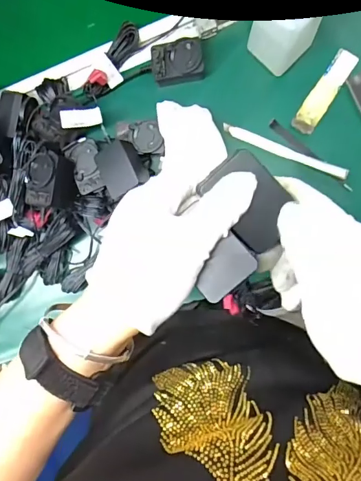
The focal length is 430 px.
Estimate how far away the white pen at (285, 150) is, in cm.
47.8
